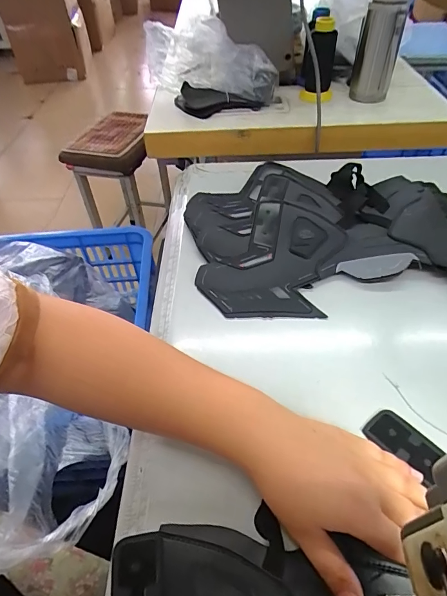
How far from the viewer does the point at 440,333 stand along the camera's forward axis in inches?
17.10

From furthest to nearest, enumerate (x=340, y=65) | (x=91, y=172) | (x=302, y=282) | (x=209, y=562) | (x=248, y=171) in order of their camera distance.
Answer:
1. (x=91, y=172)
2. (x=340, y=65)
3. (x=248, y=171)
4. (x=302, y=282)
5. (x=209, y=562)

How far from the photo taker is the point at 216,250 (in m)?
0.472

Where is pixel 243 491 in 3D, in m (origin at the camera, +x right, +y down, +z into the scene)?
(0.016, 0.153, 0.297)

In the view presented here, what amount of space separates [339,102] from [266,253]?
1.454ft

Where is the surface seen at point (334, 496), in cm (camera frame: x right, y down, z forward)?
(7.3, 13.0, 24.7)

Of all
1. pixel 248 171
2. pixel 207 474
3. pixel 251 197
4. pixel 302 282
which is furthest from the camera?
pixel 248 171

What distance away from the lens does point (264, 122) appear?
645 mm

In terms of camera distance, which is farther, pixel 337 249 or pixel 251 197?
pixel 251 197

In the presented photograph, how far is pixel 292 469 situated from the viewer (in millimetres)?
249

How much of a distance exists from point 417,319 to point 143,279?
0.517m

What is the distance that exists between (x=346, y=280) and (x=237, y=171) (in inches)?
11.37

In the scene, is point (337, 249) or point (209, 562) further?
point (337, 249)

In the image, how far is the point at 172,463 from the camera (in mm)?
318

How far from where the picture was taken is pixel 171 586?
0.257 m

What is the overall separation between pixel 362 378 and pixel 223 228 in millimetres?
259

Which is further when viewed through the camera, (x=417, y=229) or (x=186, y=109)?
(x=186, y=109)

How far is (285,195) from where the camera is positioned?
0.505 m

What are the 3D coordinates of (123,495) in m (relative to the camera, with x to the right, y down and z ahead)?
(-0.083, 0.164, 0.313)

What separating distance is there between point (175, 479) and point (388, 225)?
37.5cm

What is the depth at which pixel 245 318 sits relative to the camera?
0.416 m

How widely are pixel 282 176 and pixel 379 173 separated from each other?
23.9 centimetres

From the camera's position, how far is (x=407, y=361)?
452 millimetres
